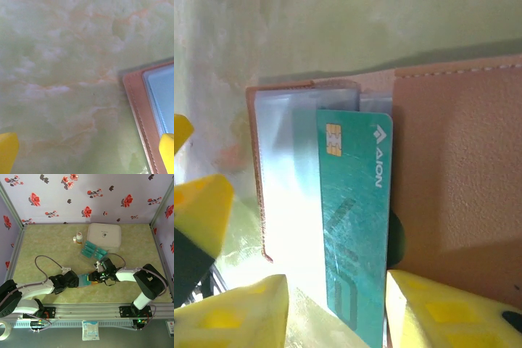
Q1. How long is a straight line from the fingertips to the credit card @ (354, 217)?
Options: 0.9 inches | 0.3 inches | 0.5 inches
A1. 0.9 inches

